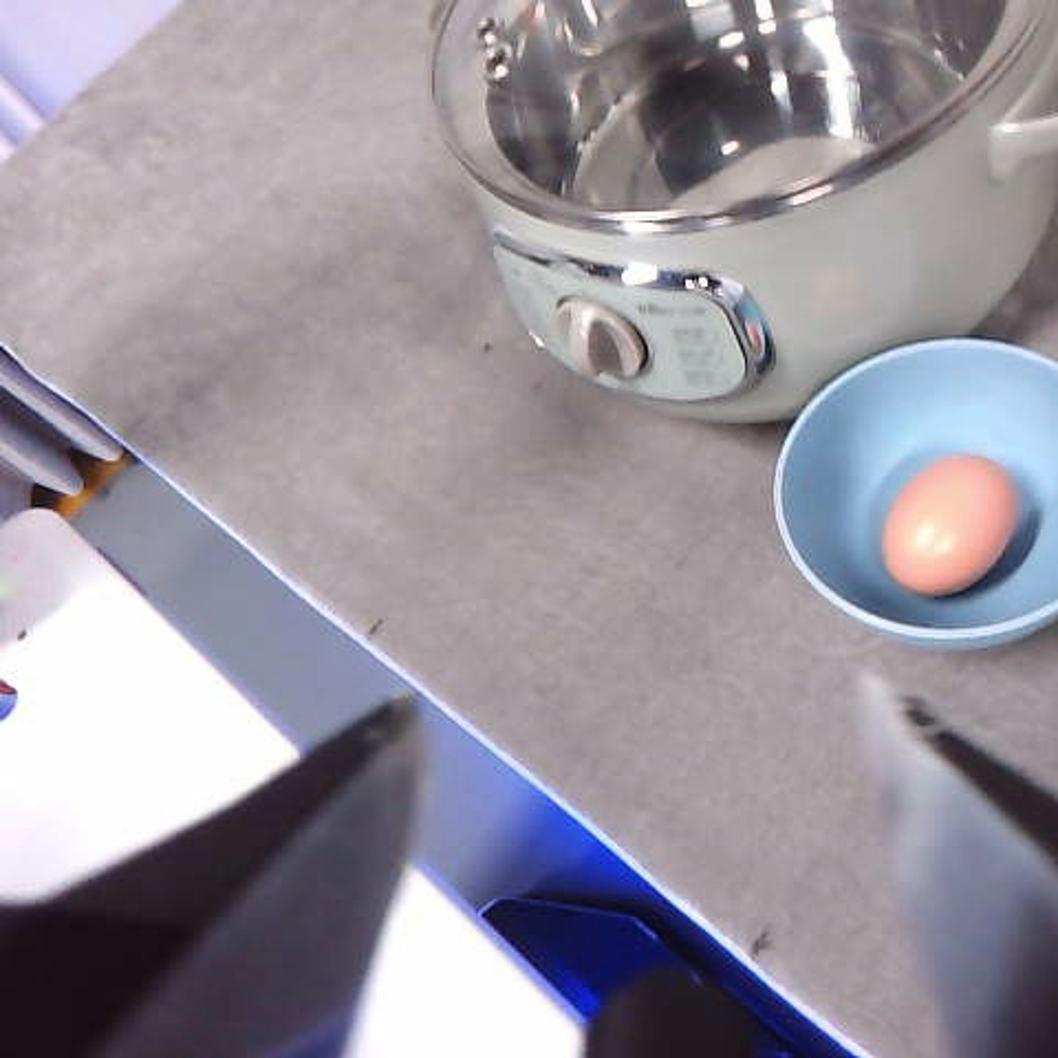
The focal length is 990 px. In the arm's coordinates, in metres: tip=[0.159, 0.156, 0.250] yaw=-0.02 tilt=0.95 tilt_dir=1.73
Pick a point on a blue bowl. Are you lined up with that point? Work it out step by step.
Blue bowl: at (1054, 422)
Going straight down, the gripper lands at: (819, 976)
Error right in the image ≈ 0.104 m
Error up in the image ≈ 0.179 m
Image right, in the arm's axes = (cos(yaw), sin(yaw)) = (cos(-0.02), sin(-0.02)) = (1.000, -0.020)
Image up, in the arm's axes = (-sin(yaw), cos(yaw)) = (0.020, 1.000)
Move = error right × image right + error up × image up = 0.104 × (1.000, -0.020) + 0.179 × (0.020, 1.000) = (0.108, 0.177) m
Target = tip + move = (0.159, 0.156) + (0.108, 0.177) = (0.267, 0.333) m
Length of the move = √(0.108² + 0.177²) = 0.207 m
Lined up (within 0.02 m)? 0.207 ≥ 0.02, so no
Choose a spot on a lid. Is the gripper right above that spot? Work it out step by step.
Lid: at (724, 91)
Going straight down, the gripper lands at: (819, 976)
Error right in the image ≈ -0.011 m
Error up in the image ≈ 0.399 m
Image right, in the arm's axes = (cos(yaw), sin(yaw)) = (cos(-0.02), sin(-0.02)) = (1.000, -0.020)
Image up, in the arm's axes = (-sin(yaw), cos(yaw)) = (0.020, 1.000)
Move = error right × image right + error up × image up = -0.011 × (1.000, -0.020) + 0.399 × (0.020, 1.000) = (-0.003, 0.399) m
Target = tip + move = (0.159, 0.156) + (-0.003, 0.399) = (0.156, 0.555) m
Length of the move = √((-0.003)² + 0.399²) = 0.399 m
Lined up (within 0.02 m)? 0.399 ≥ 0.02, so no
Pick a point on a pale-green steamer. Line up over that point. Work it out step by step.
Pale-green steamer: at (878, 289)
Going straight down, the gripper lands at: (819, 976)
Error right in the image ≈ 0.047 m
Error up in the image ≈ 0.216 m
Image right, in the arm's axes = (cos(yaw), sin(yaw)) = (cos(-0.02), sin(-0.02)) = (1.000, -0.020)
Image up, in the arm's axes = (-sin(yaw), cos(yaw)) = (0.020, 1.000)
Move = error right × image right + error up × image up = 0.047 × (1.000, -0.020) + 0.216 × (0.020, 1.000) = (0.051, 0.215) m
Target = tip + move = (0.159, 0.156) + (0.051, 0.215) = (0.210, 0.371) m
Length of the move = √(0.051² + 0.215²) = 0.221 m
Already lined up (within 0.02 m)? 0.221 ≥ 0.02, so no
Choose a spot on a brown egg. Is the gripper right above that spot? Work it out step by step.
Brown egg: at (948, 523)
Going straight down, the gripper lands at: (819, 976)
Error right in the image ≈ 0.062 m
Error up in the image ≈ 0.141 m
Image right, in the arm's axes = (cos(yaw), sin(yaw)) = (cos(-0.02), sin(-0.02)) = (1.000, -0.020)
Image up, in the arm's axes = (-sin(yaw), cos(yaw)) = (0.020, 1.000)
Move = error right × image right + error up × image up = 0.062 × (1.000, -0.020) + 0.141 × (0.020, 1.000) = (0.065, 0.140) m
Target = tip + move = (0.159, 0.156) + (0.065, 0.140) = (0.224, 0.296) m
Length of the move = √(0.065² + 0.140²) = 0.154 m
Lined up (within 0.02 m)? 0.154 ≥ 0.02, so no
